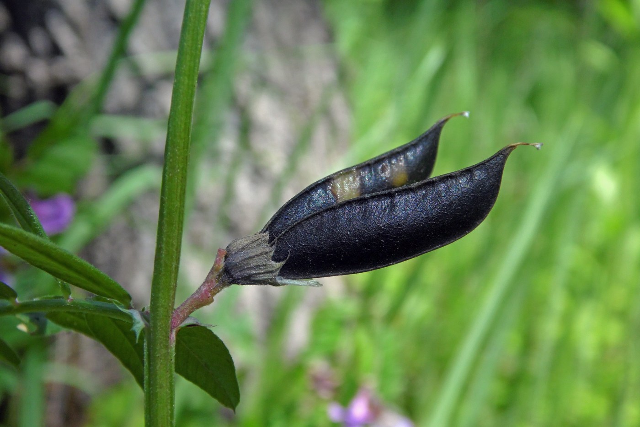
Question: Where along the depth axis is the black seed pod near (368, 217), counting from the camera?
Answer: Its depth is about 7.0cm.

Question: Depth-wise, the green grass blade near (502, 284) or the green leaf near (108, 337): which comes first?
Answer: The green leaf is the nearer one.

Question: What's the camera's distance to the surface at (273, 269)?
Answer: Estimated at 7.0cm.

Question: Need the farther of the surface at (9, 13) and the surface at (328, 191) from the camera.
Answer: The surface at (9, 13) is further.

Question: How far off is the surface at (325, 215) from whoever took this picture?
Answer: Its depth is about 7.1cm.

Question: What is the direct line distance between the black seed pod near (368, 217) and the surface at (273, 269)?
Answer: My estimate is 0.8cm.

